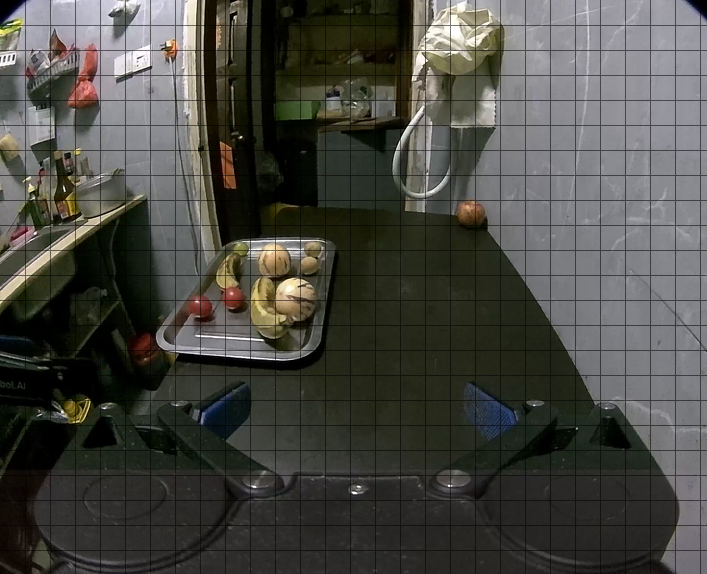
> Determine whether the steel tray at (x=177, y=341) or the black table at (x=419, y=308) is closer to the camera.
steel tray
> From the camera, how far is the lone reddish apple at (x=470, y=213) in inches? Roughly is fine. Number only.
27
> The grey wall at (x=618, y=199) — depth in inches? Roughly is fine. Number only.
10
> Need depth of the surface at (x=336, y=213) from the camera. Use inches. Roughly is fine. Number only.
29
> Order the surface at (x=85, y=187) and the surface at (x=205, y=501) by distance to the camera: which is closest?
surface at (x=205, y=501)
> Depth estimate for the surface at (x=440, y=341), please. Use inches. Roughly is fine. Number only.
15
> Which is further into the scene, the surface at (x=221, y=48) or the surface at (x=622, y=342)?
surface at (x=221, y=48)
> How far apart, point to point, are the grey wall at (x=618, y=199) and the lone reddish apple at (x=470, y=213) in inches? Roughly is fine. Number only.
16
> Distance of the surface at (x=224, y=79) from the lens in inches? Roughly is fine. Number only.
54
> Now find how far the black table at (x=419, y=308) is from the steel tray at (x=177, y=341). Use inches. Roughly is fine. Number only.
13
